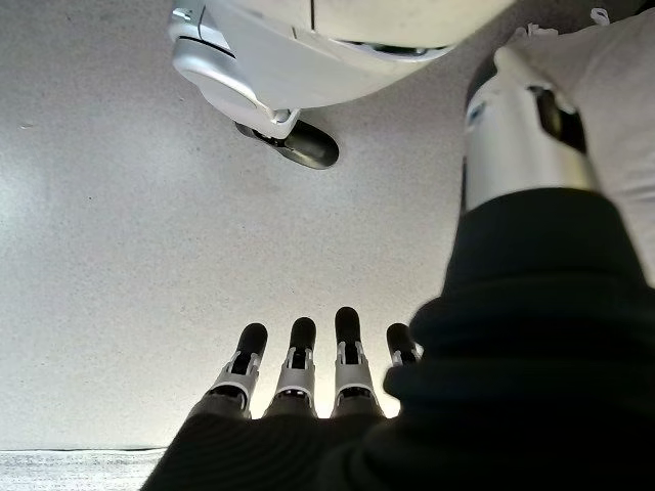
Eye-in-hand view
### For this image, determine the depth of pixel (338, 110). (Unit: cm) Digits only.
54.4

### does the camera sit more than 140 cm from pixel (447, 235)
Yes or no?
No.

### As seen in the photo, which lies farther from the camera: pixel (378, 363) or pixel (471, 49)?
pixel (378, 363)

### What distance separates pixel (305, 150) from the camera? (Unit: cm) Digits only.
55.2

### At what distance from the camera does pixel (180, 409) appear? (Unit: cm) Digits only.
64.4

